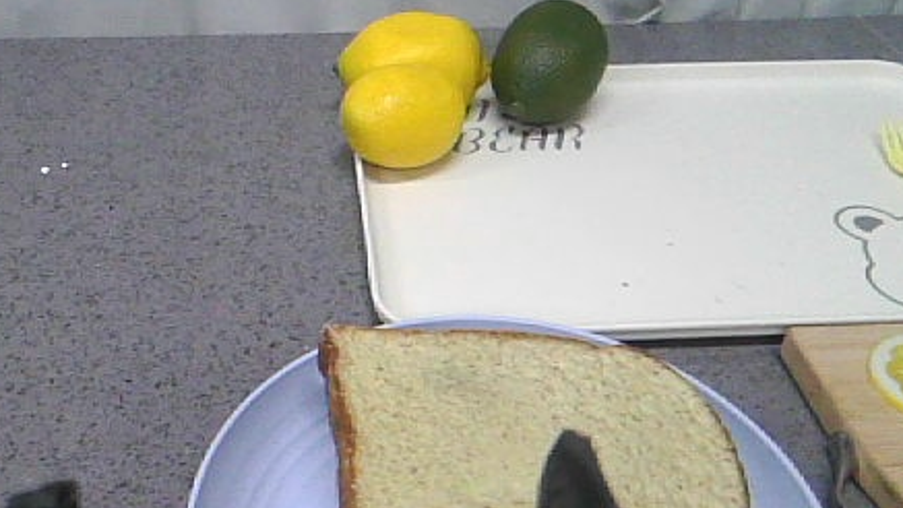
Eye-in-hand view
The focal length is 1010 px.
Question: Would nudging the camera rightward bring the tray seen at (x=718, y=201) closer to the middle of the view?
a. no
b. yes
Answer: b

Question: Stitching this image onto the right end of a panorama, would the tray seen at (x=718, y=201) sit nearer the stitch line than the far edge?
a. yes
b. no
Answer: b

